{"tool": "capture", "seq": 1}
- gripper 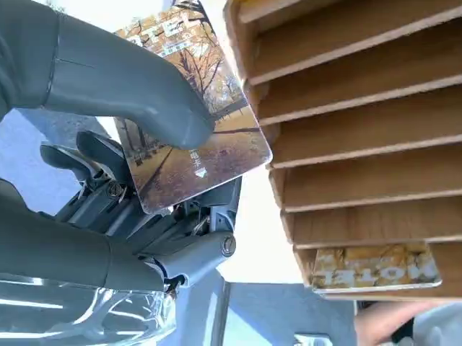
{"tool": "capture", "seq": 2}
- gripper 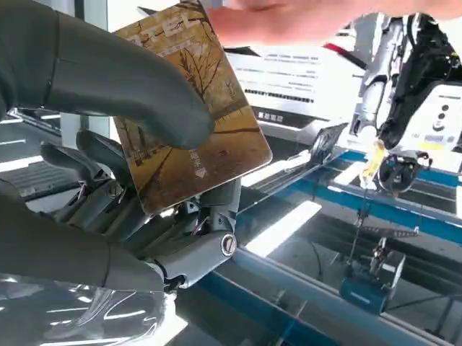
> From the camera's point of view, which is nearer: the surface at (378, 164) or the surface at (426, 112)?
surface at (426, 112)
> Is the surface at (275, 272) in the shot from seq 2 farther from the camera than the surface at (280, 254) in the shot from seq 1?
yes
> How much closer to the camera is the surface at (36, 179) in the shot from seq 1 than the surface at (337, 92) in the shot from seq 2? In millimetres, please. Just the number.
4773
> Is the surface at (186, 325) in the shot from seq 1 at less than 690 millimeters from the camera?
no
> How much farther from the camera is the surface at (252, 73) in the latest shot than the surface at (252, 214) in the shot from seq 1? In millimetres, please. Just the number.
7215
